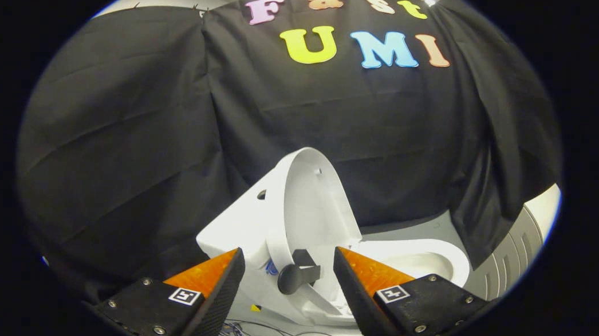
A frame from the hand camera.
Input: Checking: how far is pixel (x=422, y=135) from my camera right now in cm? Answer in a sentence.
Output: Pixel (x=422, y=135) sits about 95.8 cm away.
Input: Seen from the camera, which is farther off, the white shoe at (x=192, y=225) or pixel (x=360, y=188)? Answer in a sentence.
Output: This image doesn't seem to have a white shoe in it.
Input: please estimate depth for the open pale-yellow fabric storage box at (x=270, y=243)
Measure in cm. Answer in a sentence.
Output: I can't answer that: there isn't an open pale-yellow fabric storage box in the photo.
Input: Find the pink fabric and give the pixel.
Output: I don't see the pink fabric anywhere in the frame.
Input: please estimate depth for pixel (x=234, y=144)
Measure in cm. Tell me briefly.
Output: Estimated at 108.9 cm.
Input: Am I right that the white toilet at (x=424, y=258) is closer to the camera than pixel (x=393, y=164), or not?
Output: yes
